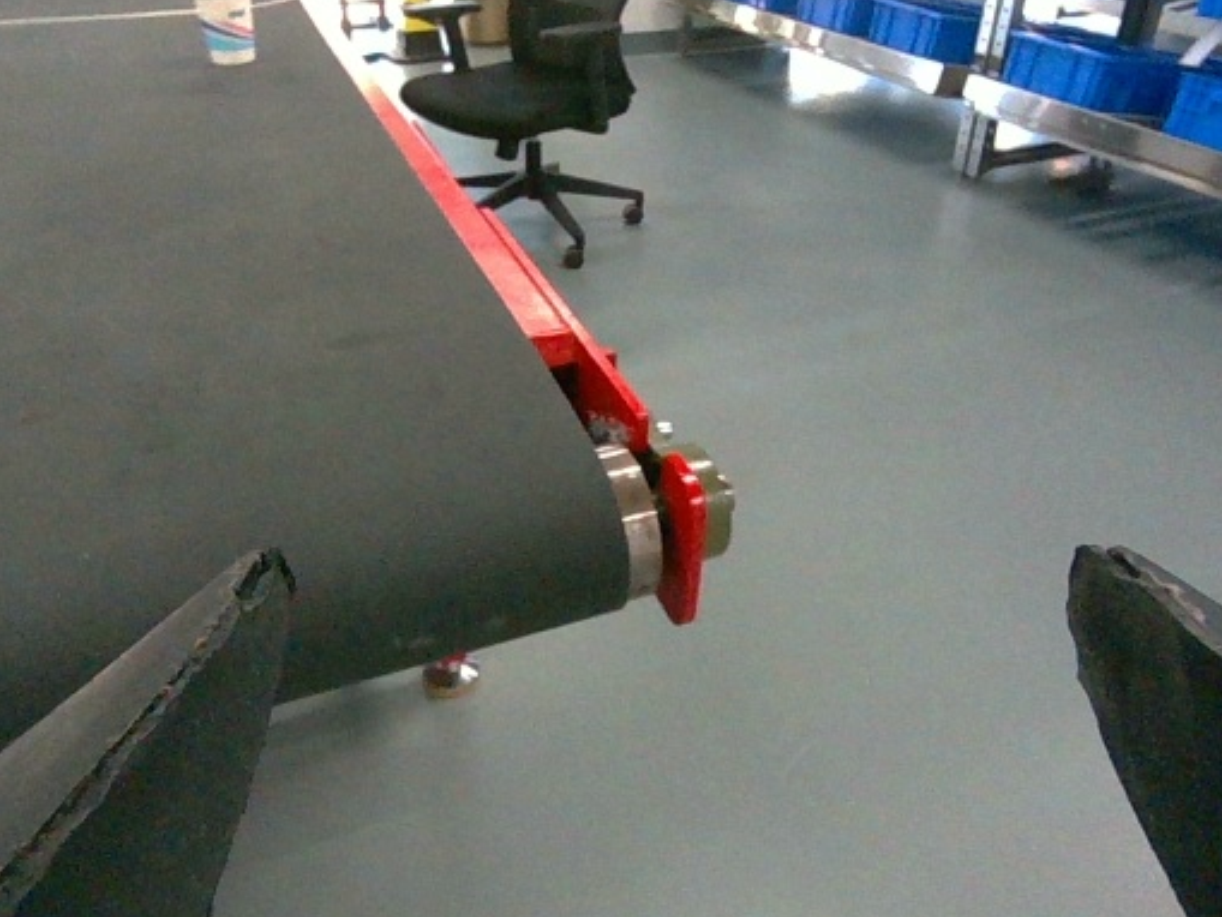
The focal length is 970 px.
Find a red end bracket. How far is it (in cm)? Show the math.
Location: (685, 534)
Edges: (683, 454), (683, 622)
Size in the image = 622 - 454 = 168 px
True size ≈ 9.1 cm
Depth = focal length * true size / size in the image = 970 * 9.1 / 168 = 52.5 cm
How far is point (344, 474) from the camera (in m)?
0.49
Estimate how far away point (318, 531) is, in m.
0.45
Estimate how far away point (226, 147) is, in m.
0.94
